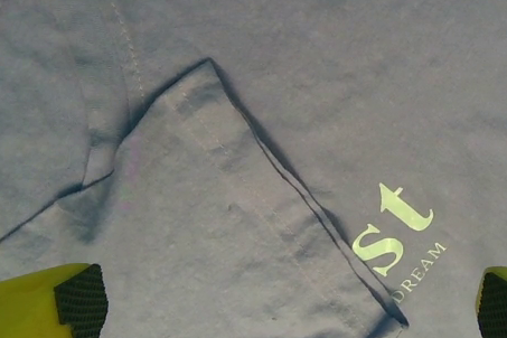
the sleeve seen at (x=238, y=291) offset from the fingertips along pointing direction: 9.0 centimeters
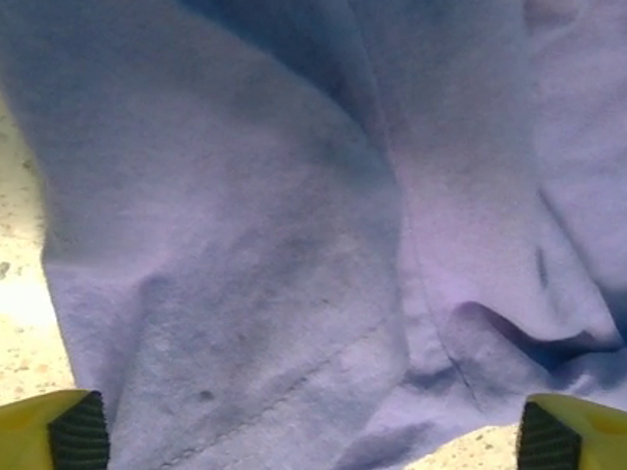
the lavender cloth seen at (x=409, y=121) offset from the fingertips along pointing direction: 6.0 centimeters
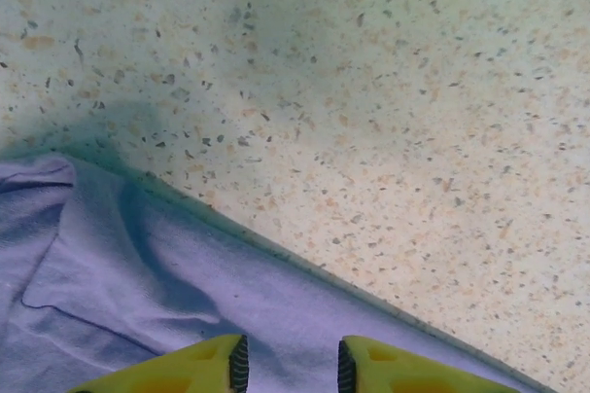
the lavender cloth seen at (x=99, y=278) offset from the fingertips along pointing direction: 3.2 centimeters
